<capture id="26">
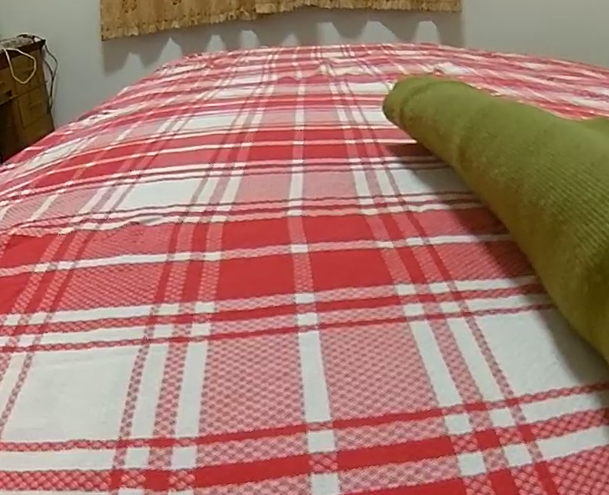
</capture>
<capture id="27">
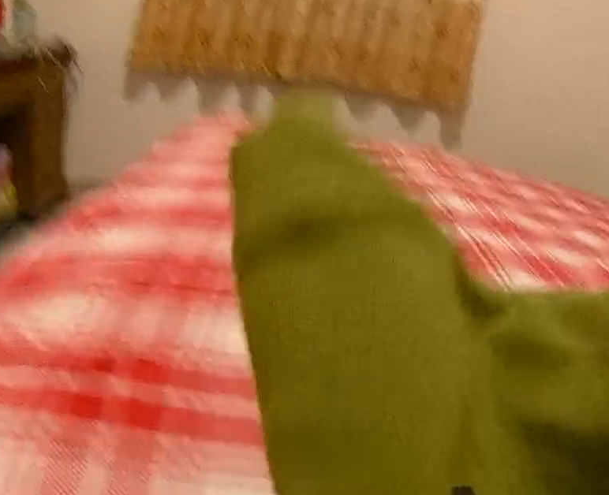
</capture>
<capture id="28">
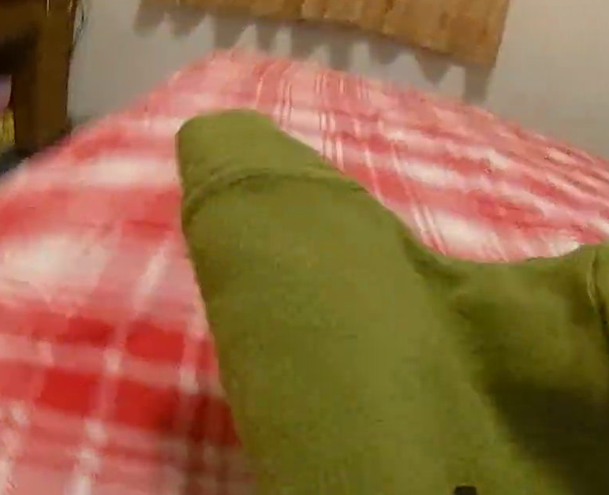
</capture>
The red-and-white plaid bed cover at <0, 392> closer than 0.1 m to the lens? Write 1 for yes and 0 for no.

0

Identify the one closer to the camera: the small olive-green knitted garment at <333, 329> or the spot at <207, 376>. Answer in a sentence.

Comparing the small olive-green knitted garment at <333, 329> and the spot at <207, 376>, the smaller distance from the camera belongs to the small olive-green knitted garment at <333, 329>.

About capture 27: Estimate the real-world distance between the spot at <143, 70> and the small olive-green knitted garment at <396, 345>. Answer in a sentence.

The Euclidean distance from the spot at <143, 70> to the small olive-green knitted garment at <396, 345> measures 2.313 m.

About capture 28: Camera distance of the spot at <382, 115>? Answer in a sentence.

The distance from the camera to the spot at <382, 115> is 0.878 m.

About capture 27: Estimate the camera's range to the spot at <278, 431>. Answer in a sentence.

The distance between the lens and the spot at <278, 431> is 0.099 m.

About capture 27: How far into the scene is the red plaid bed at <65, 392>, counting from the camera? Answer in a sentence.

Measured from the camera, the red plaid bed at <65, 392> is 0.278 m away.

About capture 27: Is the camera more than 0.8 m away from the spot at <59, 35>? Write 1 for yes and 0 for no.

1

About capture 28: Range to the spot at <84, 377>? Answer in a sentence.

Seen from the camera, the spot at <84, 377> lies at a depth of 0.215 m.

